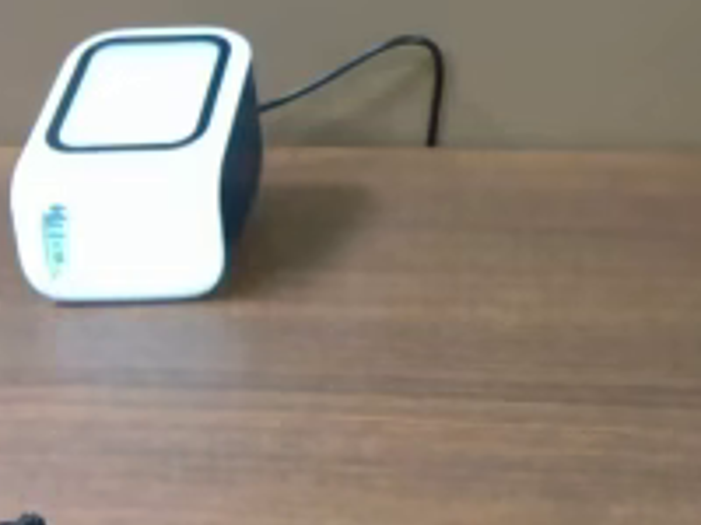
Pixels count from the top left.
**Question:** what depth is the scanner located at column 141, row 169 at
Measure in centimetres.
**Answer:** 51.0 centimeters

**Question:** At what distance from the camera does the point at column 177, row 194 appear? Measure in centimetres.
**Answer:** 50.6 centimeters

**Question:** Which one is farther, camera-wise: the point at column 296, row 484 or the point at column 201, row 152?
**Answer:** the point at column 201, row 152

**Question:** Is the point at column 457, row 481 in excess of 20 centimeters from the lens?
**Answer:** yep

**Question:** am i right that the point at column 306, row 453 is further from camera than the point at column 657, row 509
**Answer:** yep

